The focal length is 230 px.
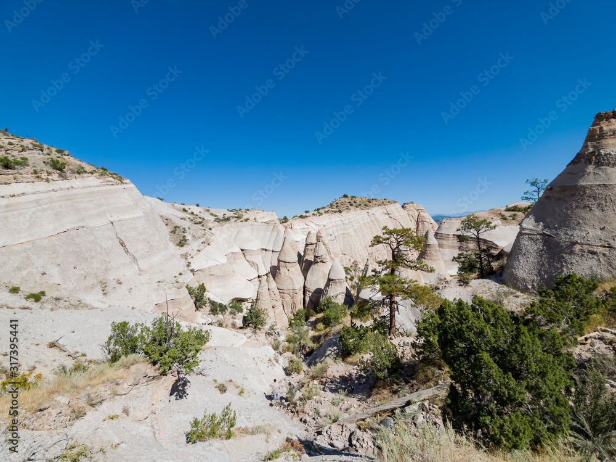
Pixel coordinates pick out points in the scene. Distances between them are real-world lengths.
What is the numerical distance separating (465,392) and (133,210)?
20961 mm

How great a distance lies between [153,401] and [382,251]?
123 feet

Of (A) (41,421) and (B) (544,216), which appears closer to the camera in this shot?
(A) (41,421)

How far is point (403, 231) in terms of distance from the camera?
8883 millimetres

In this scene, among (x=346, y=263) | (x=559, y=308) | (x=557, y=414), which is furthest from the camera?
(x=346, y=263)

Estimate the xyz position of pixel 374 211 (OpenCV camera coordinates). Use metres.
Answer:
(12.40, -3.69, 42.59)

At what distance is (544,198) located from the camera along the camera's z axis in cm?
1382

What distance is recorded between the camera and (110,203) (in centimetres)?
1574

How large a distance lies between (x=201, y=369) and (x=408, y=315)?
11155mm

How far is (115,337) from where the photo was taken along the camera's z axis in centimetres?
884

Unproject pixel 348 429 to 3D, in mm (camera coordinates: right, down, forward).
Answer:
(1144, 5520, 6348)

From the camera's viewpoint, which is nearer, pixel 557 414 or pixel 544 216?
pixel 557 414

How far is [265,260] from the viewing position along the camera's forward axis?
28312 mm

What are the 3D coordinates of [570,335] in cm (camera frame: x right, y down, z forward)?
(695, 275, 602)

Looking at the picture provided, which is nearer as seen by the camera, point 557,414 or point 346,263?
point 557,414

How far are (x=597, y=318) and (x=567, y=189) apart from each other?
8862mm

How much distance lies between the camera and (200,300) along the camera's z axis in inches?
695

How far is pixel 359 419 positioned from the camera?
6309 mm

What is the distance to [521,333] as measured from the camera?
14.8 ft

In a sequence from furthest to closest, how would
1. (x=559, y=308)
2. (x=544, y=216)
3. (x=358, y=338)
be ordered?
(x=544, y=216)
(x=358, y=338)
(x=559, y=308)

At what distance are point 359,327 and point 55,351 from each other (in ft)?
40.8

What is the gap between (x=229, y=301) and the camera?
66.4ft

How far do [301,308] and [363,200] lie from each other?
3155cm
